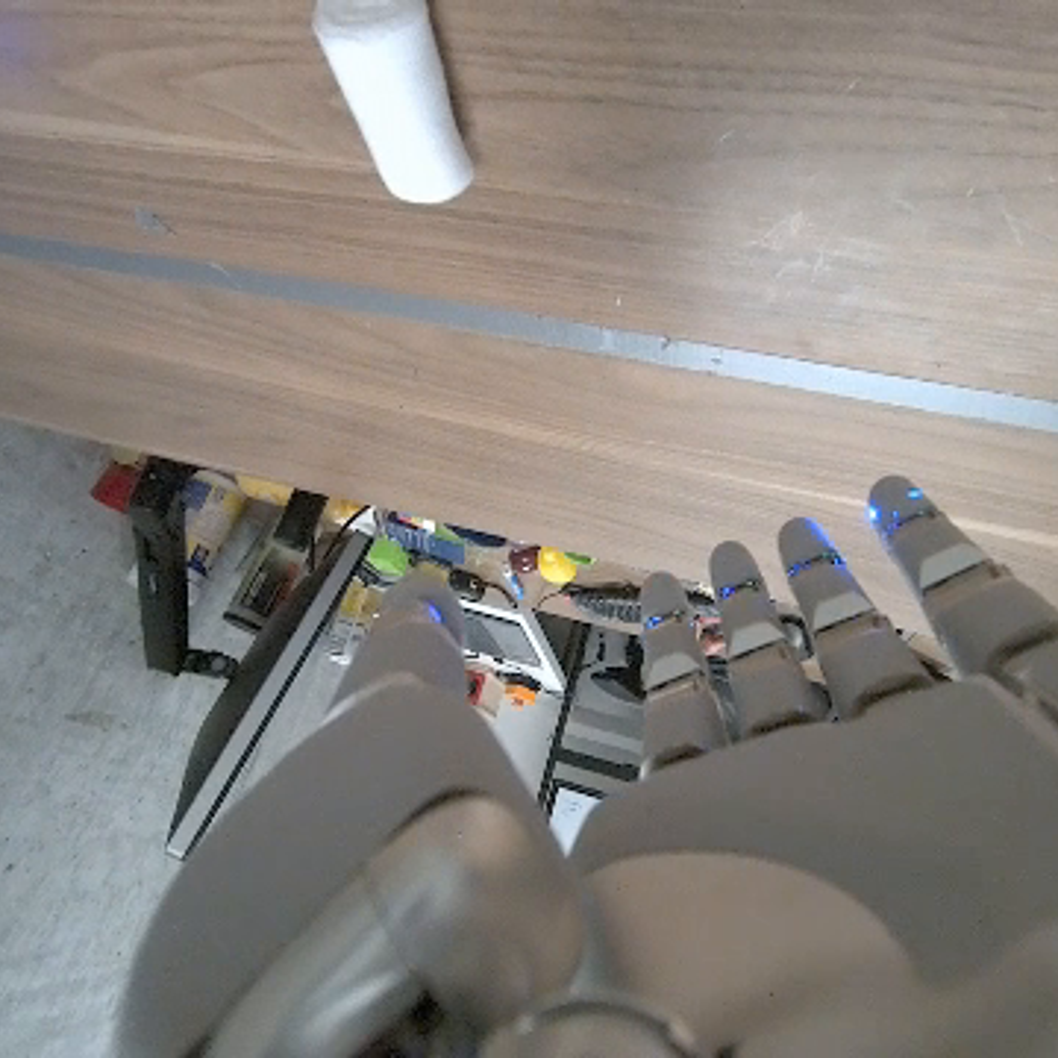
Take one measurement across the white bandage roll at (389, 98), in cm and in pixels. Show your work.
True size ≈ 3.3 cm
Edges: (349, 110), (445, 82)
Apparent size = sqrt((445 - 349)^2 + (110 - 82)^2) = 100 px
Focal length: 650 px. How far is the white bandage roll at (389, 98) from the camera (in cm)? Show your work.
Depth = focal length * true size / apparent size = 650 * 3.3 / 100 = 21.4 cm
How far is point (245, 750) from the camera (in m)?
0.704
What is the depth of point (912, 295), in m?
0.253
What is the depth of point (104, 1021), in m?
1.201
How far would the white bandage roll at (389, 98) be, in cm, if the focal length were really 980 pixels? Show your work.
Depth = focal length * true size / apparent size = 980 * 3.3 / 100 = 32.3 cm
